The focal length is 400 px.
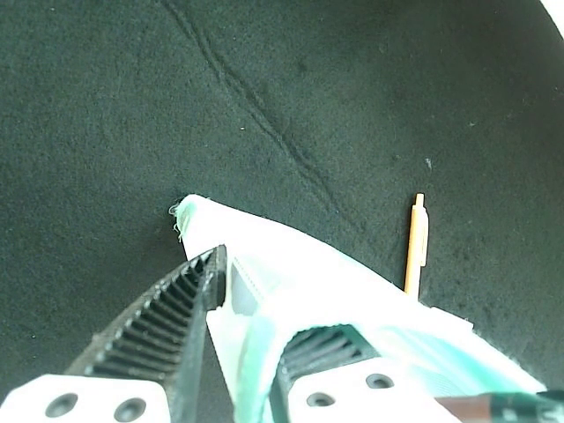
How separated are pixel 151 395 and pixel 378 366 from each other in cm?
4.5

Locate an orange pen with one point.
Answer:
(416, 242)

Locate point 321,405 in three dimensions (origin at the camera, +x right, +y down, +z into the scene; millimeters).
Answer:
(7, 36, 74)

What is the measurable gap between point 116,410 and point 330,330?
50 mm

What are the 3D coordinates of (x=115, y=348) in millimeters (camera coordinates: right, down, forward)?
(-36, 30, 87)

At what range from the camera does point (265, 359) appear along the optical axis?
9.5cm

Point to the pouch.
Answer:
(291, 256)

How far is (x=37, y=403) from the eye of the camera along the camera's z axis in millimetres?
70

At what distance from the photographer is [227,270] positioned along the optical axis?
139mm

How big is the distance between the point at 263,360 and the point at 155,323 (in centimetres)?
2.8

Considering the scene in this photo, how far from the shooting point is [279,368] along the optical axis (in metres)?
0.091

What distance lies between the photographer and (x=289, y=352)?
9.2cm

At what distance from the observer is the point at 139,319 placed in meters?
0.098

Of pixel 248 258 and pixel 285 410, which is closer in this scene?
pixel 285 410

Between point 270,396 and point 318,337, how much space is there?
1.7 cm

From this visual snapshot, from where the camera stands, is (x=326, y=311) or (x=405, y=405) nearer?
(x=405, y=405)

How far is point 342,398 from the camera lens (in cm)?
7.4

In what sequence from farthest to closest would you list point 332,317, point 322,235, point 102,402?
1. point 322,235
2. point 332,317
3. point 102,402

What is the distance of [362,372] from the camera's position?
8.0 centimetres
